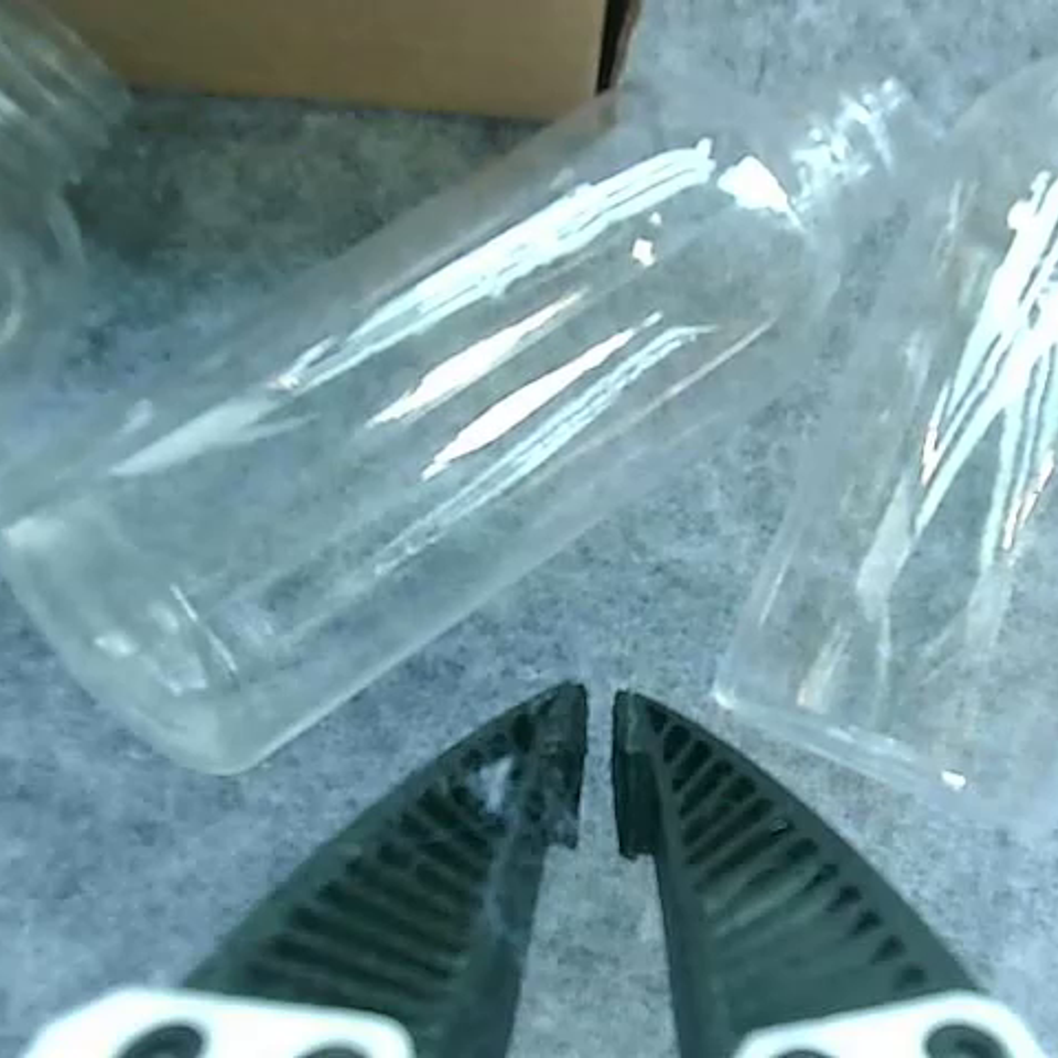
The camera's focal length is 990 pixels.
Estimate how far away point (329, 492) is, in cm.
13.2
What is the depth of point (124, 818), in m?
0.125
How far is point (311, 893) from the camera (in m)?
0.089
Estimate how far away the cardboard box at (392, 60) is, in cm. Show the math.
Real span: about 6.7 cm
Edges: (106, 60), (622, 60)
Apparent span = 622 - 106 = 516 px
Distance from the camera = focal length * real span / apparent span = 990 * 6.7 / 516 = 12.9 cm
